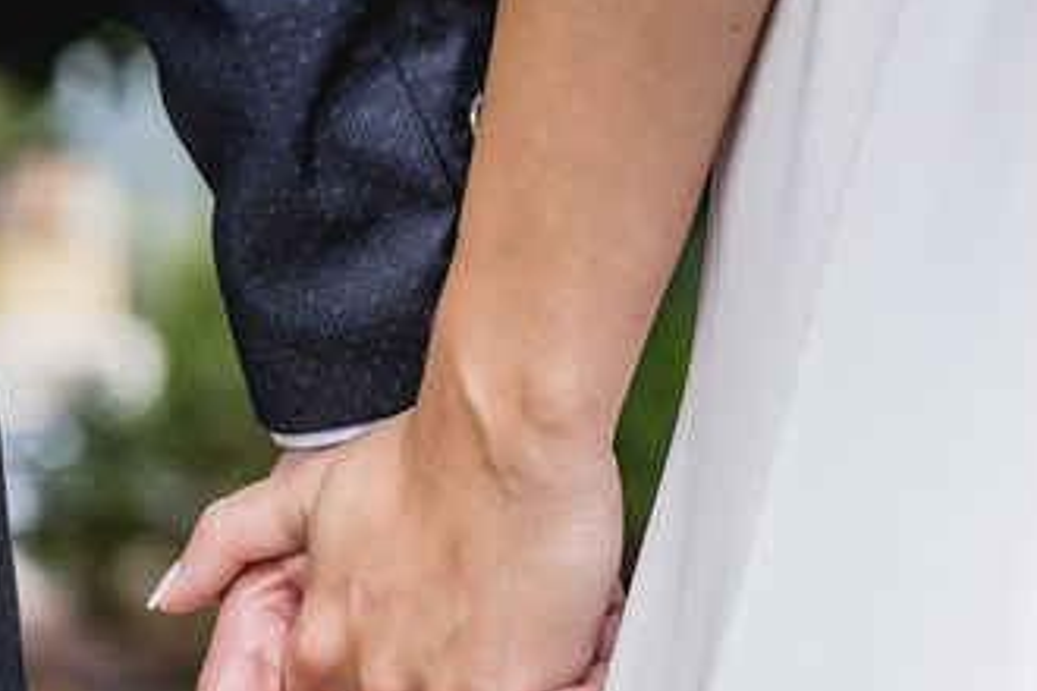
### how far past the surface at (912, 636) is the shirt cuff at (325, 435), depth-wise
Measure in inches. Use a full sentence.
The depth of the shirt cuff at (325, 435) minus the depth of the surface at (912, 636) comes out to 7.9 inches.

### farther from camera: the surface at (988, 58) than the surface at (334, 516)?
nope

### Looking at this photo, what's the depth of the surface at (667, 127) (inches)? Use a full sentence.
The surface at (667, 127) appears at a camera distance of 41.9 inches.

